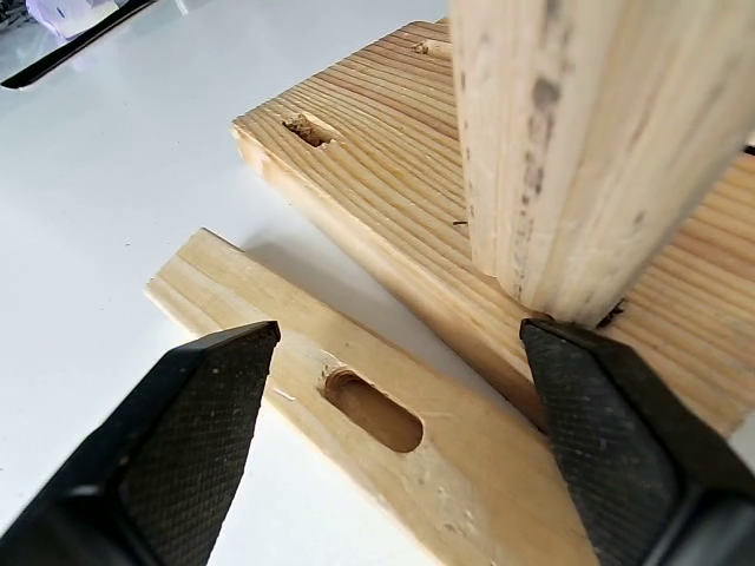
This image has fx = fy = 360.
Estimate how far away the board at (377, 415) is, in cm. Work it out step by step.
Physical size: about 3.6 cm
Edges: (336, 462), (424, 365)
Size in the image = sqrt((424 - 336)^2 + (462 - 365)^2) = 131 px
Depth = focal length * physical size / size in the image = 360 * 3.6 / 131 = 9.9 cm
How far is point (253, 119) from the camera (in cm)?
18.9
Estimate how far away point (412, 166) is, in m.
0.146
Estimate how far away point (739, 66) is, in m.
0.044
